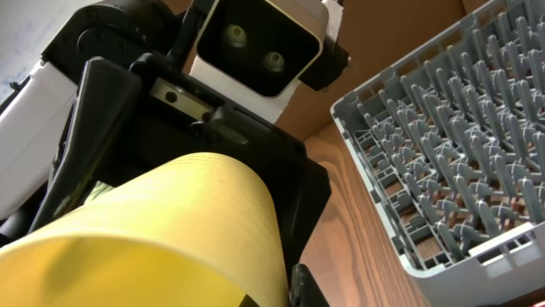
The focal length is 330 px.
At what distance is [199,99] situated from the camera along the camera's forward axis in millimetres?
165

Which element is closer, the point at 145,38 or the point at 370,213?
the point at 145,38

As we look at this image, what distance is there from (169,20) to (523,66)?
60.7 cm

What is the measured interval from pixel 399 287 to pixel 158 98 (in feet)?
1.440

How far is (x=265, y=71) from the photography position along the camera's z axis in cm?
15.1

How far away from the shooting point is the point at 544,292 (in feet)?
1.144

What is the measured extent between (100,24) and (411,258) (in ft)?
1.307

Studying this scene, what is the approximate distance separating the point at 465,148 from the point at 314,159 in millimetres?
374

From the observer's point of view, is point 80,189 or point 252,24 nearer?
point 80,189

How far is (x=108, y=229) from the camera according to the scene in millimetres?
65

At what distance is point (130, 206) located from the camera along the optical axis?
0.074m

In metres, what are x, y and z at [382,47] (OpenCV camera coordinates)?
(0.291, -0.278, 0.845)

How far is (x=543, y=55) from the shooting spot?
1.782 feet

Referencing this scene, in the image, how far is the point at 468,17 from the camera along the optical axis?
0.659 meters

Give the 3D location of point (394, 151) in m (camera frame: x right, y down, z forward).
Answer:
(0.247, -0.004, 0.643)

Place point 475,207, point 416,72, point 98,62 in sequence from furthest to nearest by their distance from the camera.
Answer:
1. point 416,72
2. point 475,207
3. point 98,62

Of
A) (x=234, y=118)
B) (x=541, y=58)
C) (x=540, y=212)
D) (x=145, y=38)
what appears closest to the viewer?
(x=234, y=118)

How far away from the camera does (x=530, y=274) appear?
0.342m

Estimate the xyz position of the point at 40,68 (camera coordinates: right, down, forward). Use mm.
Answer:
(-156, -57, 224)

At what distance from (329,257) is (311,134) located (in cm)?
43.3

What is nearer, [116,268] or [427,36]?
[116,268]

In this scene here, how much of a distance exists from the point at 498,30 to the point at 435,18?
0.680 ft

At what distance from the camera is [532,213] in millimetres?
377
